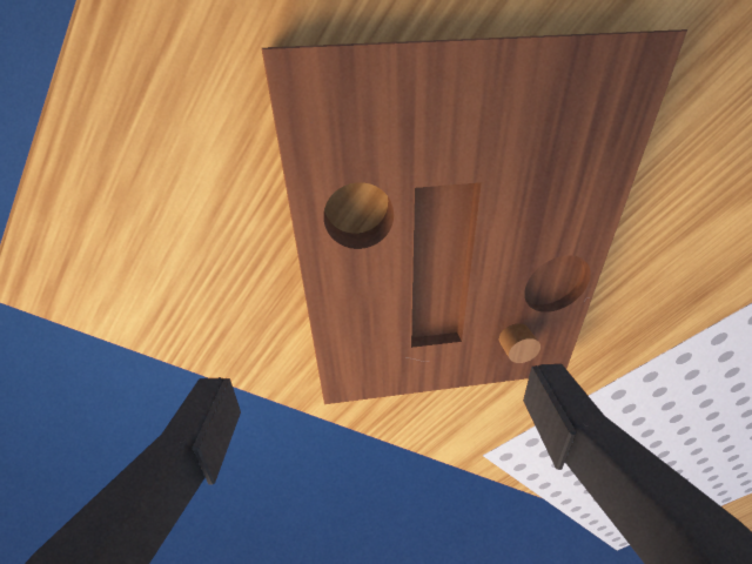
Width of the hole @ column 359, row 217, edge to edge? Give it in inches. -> 1
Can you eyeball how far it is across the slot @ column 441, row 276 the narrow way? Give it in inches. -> 1
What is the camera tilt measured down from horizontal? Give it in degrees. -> 57
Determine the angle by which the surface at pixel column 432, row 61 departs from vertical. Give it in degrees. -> 90
